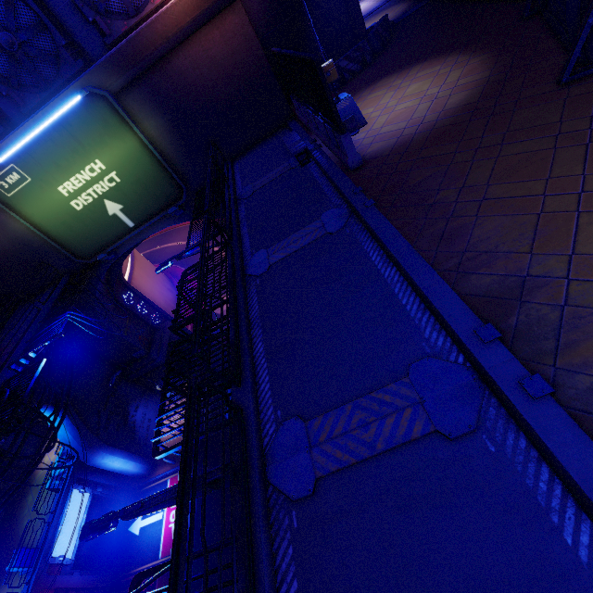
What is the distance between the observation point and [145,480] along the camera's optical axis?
21.6 metres

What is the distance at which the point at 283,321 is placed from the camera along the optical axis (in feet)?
20.1

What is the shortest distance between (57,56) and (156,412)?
2375cm

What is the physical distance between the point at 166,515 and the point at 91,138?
2211 cm

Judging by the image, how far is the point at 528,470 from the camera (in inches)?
120

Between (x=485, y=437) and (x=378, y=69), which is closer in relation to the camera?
(x=485, y=437)

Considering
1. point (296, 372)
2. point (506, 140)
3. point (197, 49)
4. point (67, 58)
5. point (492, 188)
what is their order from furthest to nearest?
point (67, 58) > point (197, 49) > point (506, 140) > point (492, 188) > point (296, 372)

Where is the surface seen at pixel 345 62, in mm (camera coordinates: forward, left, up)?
(13992, -2296, 11041)

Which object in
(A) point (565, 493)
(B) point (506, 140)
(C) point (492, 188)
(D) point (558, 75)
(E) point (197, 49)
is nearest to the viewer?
(A) point (565, 493)

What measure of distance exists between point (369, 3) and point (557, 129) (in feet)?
97.9

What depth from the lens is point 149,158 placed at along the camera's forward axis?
14.1m

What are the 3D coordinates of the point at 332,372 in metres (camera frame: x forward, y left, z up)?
(4.85, -0.58, -1.23)

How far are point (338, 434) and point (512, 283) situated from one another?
3.27 metres

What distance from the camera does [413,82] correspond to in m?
10.4

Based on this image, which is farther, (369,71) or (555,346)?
(369,71)

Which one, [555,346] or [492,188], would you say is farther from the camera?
[492,188]

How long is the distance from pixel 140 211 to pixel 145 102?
5.05 metres

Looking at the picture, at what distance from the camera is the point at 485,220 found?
5.16m

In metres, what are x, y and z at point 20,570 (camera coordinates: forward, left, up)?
(15.73, 14.62, -14.52)

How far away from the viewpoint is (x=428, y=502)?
3258 mm

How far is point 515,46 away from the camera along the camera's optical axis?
27.9 feet

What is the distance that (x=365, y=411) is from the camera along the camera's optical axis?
416 cm

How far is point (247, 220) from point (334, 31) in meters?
12.7
